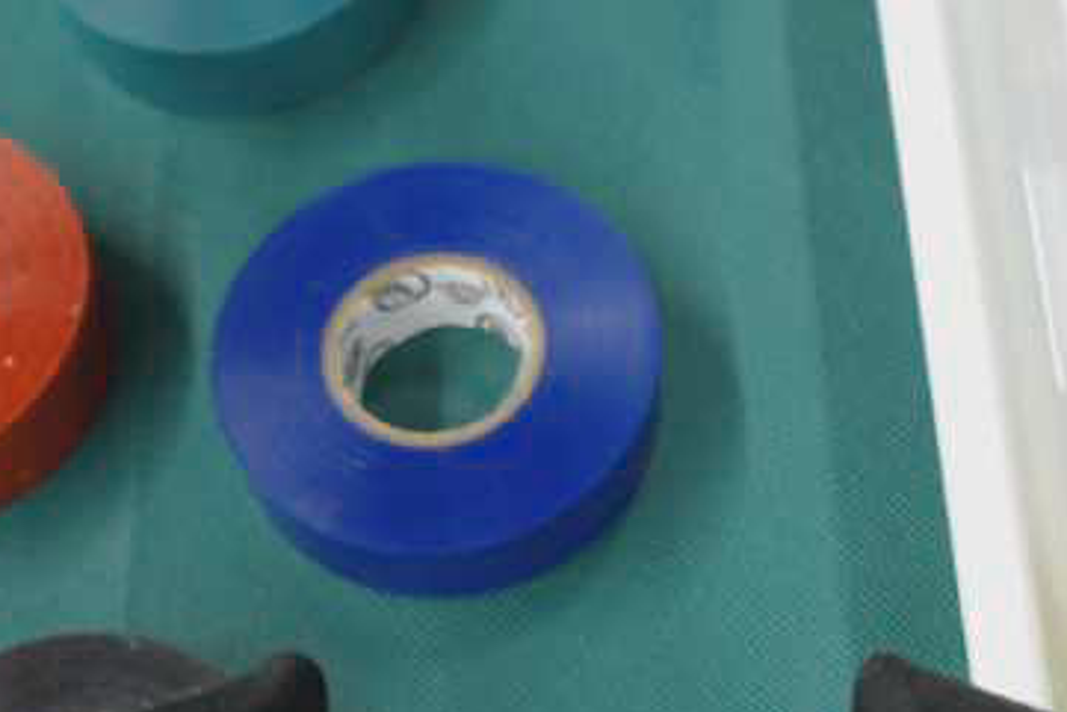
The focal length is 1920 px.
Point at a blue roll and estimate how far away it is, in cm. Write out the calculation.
Position in the image: (400, 255)
Edge pixels: (217, 379), (660, 379)
Size in the image = 660 - 217 = 443 px
Actual size ≈ 7.3 cm
Distance from the camera = focal length · actual size / size in the image = 1920 · 7.3 / 443 = 31.6 cm
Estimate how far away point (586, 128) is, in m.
0.354
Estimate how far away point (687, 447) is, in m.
0.327
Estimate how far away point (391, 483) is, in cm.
30.8
